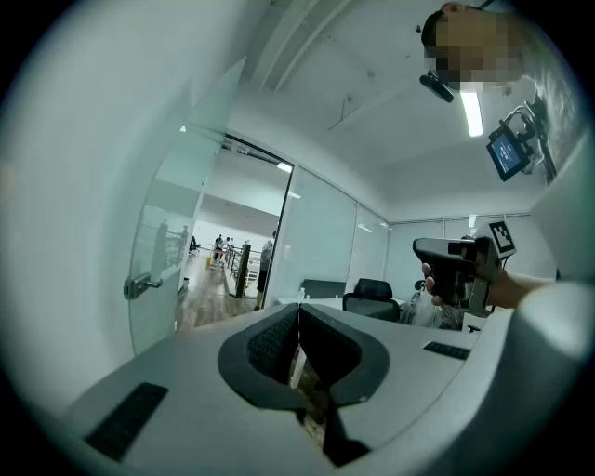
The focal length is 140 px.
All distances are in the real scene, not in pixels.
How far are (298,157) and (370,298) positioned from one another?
1.71 metres

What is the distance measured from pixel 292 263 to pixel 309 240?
1.118 ft

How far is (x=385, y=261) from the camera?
97.08 inches

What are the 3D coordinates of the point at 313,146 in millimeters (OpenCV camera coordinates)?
(209, -1232, 1751)

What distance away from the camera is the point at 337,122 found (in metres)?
1.96

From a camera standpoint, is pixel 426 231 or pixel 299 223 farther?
pixel 426 231

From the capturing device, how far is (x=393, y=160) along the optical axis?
2.48 m

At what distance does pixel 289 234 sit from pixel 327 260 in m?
0.62

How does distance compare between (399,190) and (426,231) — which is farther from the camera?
(399,190)

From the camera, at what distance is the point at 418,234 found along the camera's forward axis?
2.14 m

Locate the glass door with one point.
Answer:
(177, 242)

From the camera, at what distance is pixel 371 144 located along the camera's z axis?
2260 millimetres

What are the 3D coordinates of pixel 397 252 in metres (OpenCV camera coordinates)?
(1.939, 0.337, 2.421)

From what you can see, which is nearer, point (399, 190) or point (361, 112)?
point (361, 112)

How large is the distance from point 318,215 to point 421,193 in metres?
2.27

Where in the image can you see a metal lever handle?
[138, 283]

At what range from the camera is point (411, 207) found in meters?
2.31

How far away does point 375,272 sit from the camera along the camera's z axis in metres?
2.26

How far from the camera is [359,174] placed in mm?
2206
